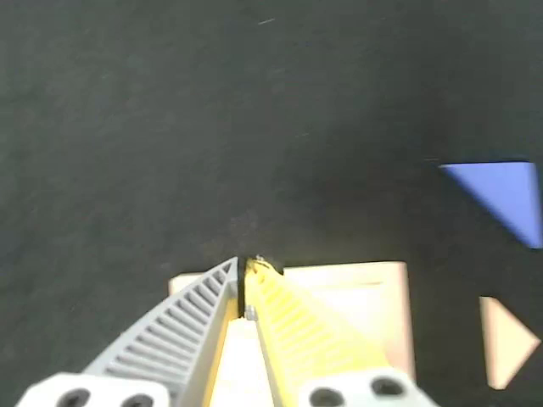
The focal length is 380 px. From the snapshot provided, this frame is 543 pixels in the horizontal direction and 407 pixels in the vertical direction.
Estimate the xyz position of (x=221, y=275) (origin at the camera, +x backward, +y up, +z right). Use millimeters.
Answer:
(-120, -24, -13)

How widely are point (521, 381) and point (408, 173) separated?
129mm

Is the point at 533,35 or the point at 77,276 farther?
the point at 533,35

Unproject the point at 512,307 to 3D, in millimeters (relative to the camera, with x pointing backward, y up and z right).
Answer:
(-206, -58, 133)

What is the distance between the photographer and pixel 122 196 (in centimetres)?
19.3

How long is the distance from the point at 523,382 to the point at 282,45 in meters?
0.22

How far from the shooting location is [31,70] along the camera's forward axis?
0.623 ft

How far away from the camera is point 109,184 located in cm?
19.3

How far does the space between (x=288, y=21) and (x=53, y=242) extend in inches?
6.39

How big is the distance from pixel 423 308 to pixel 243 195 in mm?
111

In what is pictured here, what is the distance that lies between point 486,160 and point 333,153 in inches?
3.24

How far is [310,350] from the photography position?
0.291 feet

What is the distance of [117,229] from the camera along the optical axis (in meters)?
0.19

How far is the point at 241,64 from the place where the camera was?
7.84 inches

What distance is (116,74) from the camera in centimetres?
19.3

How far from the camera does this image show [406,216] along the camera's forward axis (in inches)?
8.01

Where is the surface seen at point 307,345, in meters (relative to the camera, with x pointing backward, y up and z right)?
(-0.091, -0.034, 0.011)

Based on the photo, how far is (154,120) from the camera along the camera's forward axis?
0.20m

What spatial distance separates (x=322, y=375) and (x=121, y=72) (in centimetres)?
17.2
